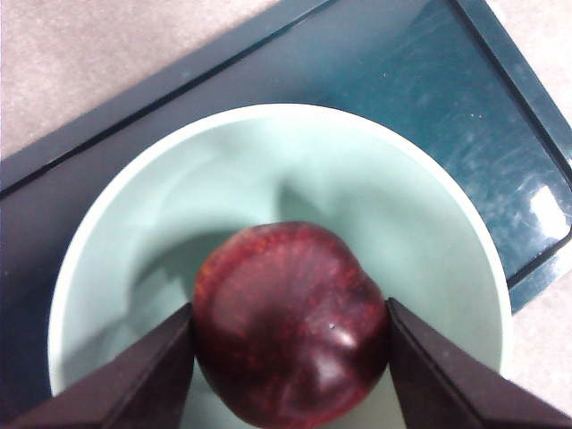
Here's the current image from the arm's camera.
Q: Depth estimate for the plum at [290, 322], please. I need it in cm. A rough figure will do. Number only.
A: 10
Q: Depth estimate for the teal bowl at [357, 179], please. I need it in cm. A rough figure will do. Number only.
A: 13
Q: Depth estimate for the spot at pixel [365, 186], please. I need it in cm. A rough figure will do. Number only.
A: 14
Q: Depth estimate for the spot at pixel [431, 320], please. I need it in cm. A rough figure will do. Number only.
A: 13
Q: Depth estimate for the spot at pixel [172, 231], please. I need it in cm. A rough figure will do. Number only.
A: 13
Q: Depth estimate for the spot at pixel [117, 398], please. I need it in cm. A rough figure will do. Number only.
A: 7
